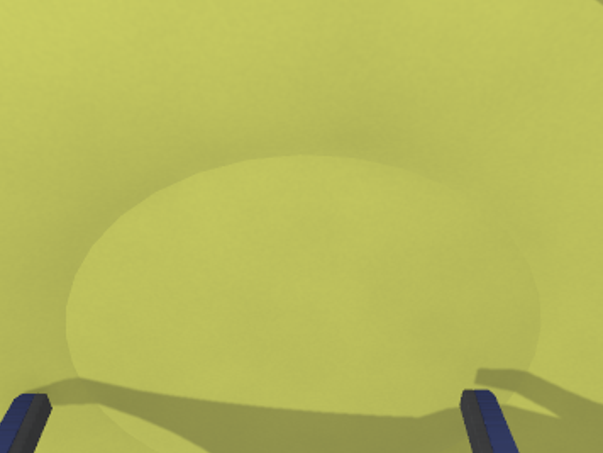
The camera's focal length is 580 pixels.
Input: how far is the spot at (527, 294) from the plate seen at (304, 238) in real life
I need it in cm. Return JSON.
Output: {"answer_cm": 4.3}
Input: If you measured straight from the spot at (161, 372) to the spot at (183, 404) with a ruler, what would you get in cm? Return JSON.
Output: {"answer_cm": 1.1}
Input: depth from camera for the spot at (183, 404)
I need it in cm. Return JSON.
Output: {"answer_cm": 12.2}
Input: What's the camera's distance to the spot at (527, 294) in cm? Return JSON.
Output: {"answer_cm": 10.5}
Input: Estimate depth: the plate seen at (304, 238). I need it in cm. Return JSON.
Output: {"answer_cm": 9.7}
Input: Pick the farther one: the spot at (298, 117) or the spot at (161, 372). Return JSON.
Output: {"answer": "spot at (161, 372)"}
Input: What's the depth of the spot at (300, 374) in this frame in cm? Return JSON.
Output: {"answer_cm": 11.7}
